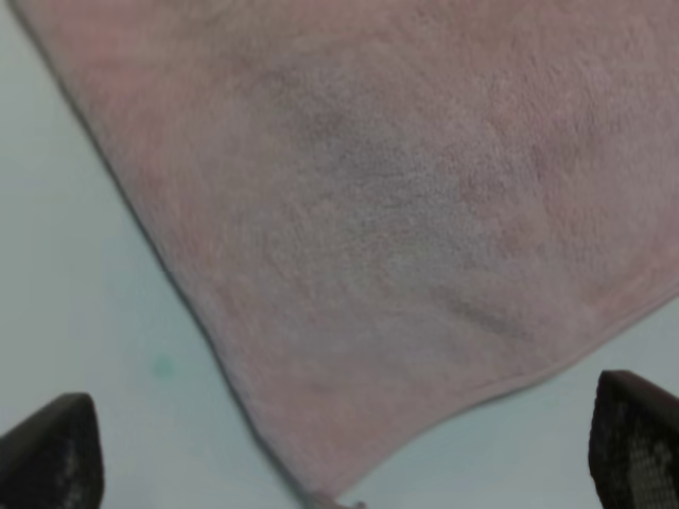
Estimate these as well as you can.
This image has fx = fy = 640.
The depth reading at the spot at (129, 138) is 23.6 centimetres.
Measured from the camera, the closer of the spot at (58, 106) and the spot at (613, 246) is the spot at (58, 106).
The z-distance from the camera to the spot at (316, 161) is 24.9 centimetres.
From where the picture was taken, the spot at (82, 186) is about 24.4 centimetres away.
